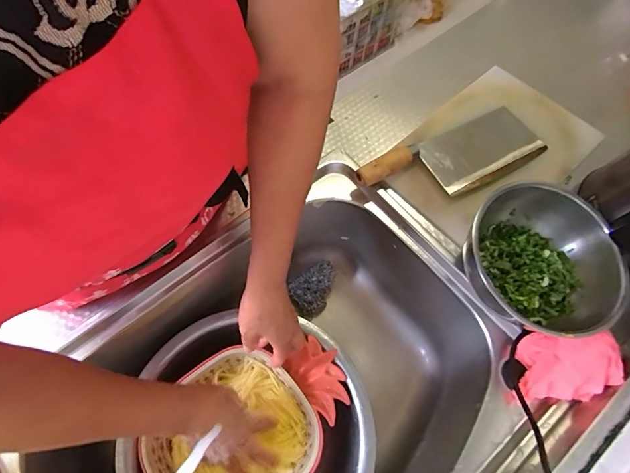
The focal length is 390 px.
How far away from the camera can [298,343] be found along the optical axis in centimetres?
51.4

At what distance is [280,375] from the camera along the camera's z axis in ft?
1.805

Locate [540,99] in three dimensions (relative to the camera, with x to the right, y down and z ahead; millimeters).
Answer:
(345, -210, 614)

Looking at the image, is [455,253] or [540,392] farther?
[455,253]

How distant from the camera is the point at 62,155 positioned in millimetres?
178

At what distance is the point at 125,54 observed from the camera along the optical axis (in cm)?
17.2

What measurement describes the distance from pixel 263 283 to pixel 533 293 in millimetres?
309

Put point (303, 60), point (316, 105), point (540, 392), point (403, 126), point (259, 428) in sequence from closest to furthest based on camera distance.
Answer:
1. point (303, 60)
2. point (316, 105)
3. point (540, 392)
4. point (259, 428)
5. point (403, 126)

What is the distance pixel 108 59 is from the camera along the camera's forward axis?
0.550 ft

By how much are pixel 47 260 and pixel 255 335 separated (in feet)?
0.930

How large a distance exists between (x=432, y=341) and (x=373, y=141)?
316 mm

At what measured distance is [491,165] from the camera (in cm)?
55.2

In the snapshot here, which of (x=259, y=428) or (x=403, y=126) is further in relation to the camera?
(x=403, y=126)

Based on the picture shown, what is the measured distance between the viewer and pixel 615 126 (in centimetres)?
71.4

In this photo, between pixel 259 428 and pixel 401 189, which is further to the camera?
pixel 401 189

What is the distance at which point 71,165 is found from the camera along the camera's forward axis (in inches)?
7.22

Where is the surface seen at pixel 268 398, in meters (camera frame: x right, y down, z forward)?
(-0.067, 0.232, 0.555)

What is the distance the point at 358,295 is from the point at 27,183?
21.43 inches

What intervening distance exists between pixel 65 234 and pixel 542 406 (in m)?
0.499

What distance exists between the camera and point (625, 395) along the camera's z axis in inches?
16.01

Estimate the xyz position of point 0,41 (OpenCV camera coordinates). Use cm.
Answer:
(-12.4, -7.7, 14.9)

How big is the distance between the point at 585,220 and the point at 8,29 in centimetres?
54.3

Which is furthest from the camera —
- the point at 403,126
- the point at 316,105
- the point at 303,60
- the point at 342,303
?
the point at 342,303
